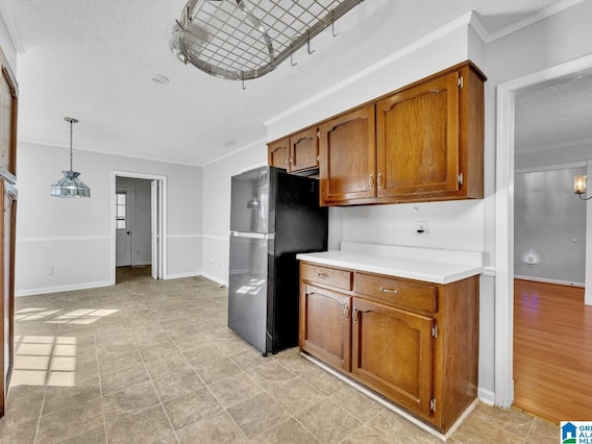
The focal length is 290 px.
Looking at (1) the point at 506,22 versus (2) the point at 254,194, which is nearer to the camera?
(1) the point at 506,22

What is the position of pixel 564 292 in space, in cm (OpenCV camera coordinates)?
(456, 120, 511)

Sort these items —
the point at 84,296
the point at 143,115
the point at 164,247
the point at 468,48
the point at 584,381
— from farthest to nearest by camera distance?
the point at 164,247 → the point at 84,296 → the point at 143,115 → the point at 584,381 → the point at 468,48

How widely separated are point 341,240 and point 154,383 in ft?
6.60

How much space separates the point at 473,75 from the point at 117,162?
5488 mm

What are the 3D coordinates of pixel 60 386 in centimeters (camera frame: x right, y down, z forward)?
(-170, 119, 203)

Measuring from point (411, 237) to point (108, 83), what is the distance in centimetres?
296

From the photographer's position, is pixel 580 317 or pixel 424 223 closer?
pixel 424 223

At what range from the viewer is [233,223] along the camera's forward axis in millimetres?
3028

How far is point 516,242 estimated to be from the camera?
6407 millimetres

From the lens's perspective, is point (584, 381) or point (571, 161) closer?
point (584, 381)

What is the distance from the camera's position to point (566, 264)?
18.6 feet

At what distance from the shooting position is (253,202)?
271 cm

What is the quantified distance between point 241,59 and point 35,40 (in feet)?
4.61

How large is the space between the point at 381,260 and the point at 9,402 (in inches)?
106

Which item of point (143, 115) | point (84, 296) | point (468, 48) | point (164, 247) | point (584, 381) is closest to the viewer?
point (468, 48)

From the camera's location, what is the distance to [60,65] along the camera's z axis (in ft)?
7.32

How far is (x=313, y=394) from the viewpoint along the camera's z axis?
200cm

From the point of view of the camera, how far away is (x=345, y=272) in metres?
2.10

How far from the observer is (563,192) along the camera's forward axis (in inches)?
228

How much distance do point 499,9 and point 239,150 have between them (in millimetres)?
3892

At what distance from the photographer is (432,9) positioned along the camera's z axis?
1694 mm

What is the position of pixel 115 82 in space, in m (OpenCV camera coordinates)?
(-1.62, -1.24, 2.52)
